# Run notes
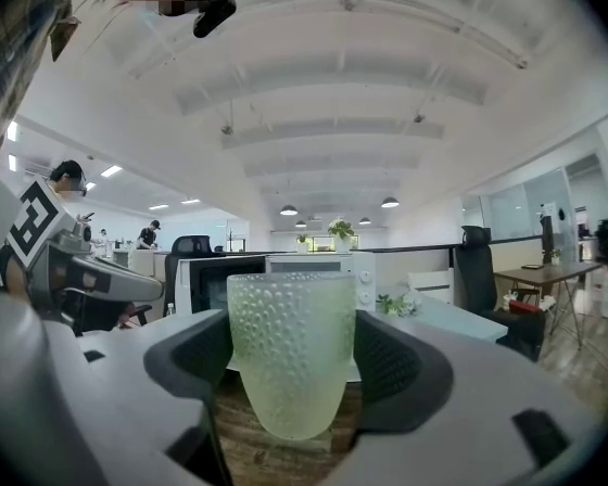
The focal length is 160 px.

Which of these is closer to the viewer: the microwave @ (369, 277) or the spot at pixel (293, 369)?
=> the spot at pixel (293, 369)
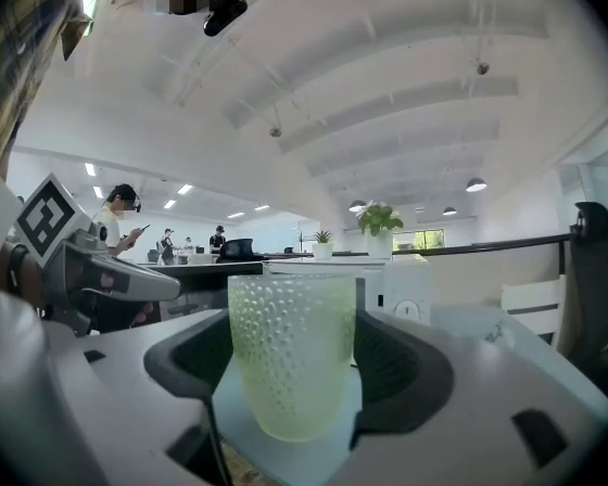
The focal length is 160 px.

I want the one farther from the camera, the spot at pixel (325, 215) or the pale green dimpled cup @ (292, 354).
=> the spot at pixel (325, 215)
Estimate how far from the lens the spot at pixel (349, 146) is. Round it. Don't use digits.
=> one hundred thirty-nine inches
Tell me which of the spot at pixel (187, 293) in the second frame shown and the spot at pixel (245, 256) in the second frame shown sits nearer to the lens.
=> the spot at pixel (187, 293) in the second frame shown
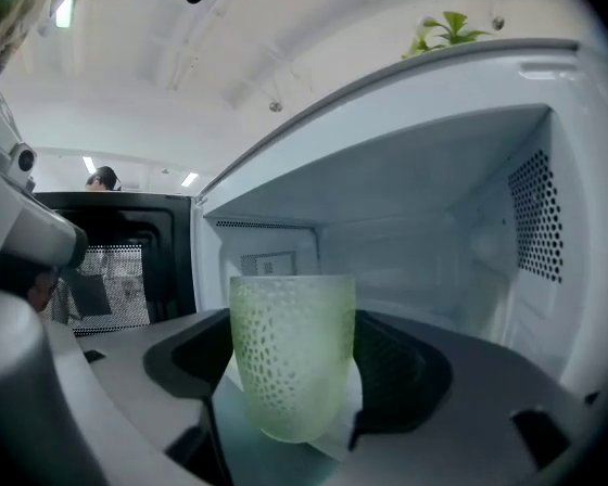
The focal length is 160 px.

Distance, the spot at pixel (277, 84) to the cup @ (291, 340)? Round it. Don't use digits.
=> one hundred thirty inches
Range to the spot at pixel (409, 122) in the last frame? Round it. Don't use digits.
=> two inches
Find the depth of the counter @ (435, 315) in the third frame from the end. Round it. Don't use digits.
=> twenty inches
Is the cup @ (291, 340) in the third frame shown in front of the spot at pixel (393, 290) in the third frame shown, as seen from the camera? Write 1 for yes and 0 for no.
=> 1
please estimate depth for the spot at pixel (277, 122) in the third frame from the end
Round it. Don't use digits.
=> one hundred fourteen inches
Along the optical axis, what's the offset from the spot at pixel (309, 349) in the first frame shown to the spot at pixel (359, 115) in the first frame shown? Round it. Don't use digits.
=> one hundred one inches
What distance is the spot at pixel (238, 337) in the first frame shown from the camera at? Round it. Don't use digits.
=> three inches
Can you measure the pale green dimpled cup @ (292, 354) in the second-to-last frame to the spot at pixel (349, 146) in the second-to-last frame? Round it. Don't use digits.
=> one hundred seventy inches
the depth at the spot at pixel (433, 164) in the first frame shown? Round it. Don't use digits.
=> one hundred thirty-four inches
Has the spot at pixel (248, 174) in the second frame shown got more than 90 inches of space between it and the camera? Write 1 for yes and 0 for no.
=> 1
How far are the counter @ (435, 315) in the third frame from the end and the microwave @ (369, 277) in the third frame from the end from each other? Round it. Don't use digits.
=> thirteen inches
